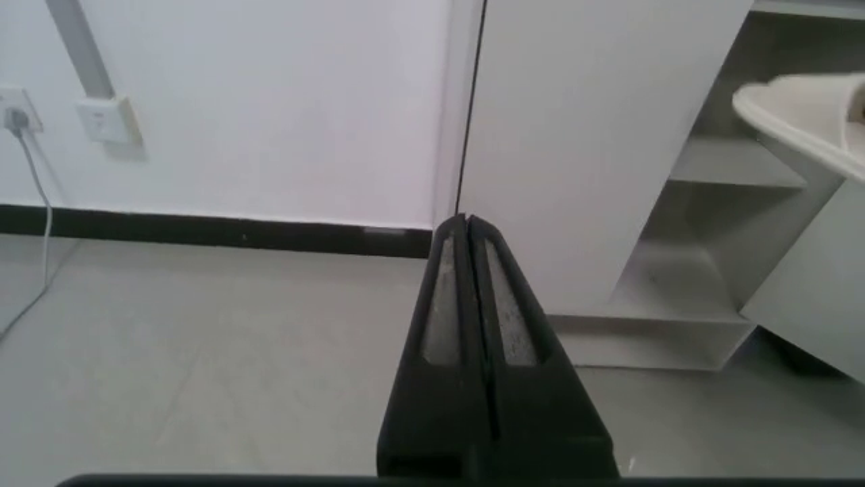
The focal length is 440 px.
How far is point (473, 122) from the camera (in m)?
0.375
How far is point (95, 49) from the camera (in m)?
0.536
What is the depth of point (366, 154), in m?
0.624
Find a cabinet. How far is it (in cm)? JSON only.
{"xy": [594, 149], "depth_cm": 39.3}
